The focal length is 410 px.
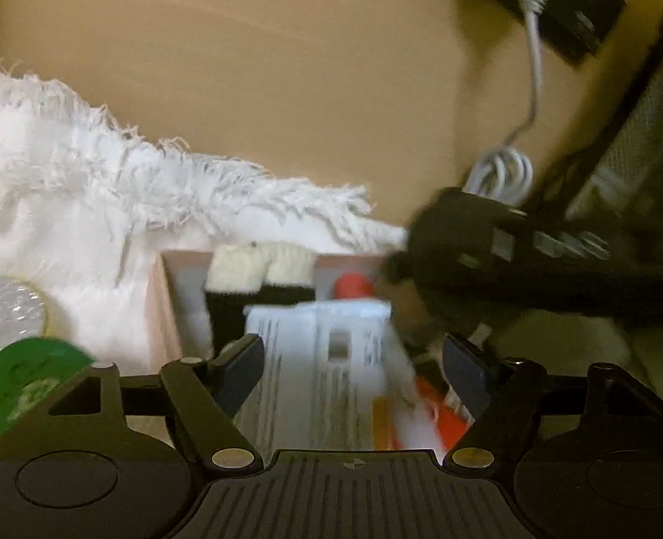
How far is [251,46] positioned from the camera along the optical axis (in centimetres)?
24.6

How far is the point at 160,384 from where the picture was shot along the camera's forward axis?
87mm

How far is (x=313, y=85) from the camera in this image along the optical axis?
27.8 centimetres

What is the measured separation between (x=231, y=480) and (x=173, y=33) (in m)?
0.27

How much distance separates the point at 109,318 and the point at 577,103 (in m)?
0.46

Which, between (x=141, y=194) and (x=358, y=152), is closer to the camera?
(x=141, y=194)

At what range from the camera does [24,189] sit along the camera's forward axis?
20.0 cm

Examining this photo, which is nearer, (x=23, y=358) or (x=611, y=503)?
(x=611, y=503)

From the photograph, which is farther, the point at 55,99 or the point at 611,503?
the point at 55,99

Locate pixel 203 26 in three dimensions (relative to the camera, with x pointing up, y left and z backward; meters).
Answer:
(0.160, 0.088, -0.226)

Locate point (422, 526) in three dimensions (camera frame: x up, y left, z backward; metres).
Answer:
(-0.037, -0.012, -0.048)

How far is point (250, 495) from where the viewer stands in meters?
0.06

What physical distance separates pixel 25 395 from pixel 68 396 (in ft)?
0.28

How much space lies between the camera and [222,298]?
9.50 inches

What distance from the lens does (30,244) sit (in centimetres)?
21.7

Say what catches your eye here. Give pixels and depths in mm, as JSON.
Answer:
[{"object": "pink open box", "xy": [164, 312], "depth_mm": 216}, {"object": "white fringed cloth", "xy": [79, 165], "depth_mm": 220}]

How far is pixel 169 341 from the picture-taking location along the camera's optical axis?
0.21m

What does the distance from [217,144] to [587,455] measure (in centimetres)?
29.8
